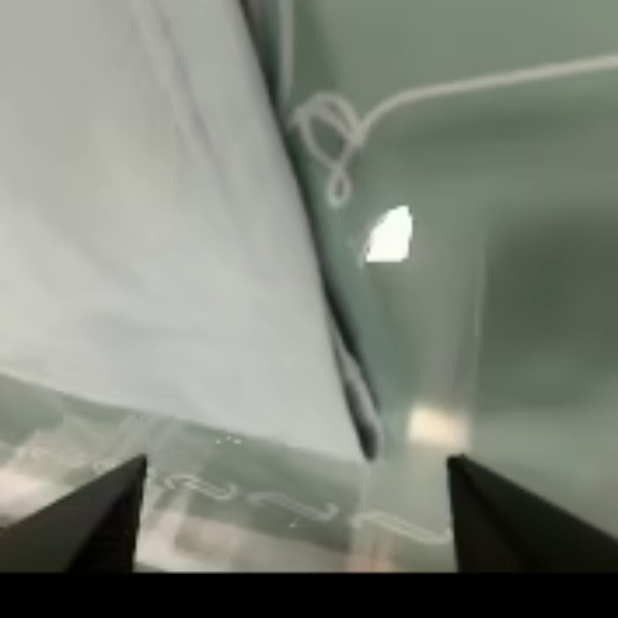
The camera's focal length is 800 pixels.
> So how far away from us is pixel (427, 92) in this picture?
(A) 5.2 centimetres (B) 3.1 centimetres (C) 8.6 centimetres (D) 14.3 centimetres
D
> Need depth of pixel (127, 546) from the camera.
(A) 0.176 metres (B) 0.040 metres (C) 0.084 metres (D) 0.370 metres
A
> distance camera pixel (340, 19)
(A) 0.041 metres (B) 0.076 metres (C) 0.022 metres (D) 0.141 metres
D
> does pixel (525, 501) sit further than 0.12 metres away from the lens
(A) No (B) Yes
B
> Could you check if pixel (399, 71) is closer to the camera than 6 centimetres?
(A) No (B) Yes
A
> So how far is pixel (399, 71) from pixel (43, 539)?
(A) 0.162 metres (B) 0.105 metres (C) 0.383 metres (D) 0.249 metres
B
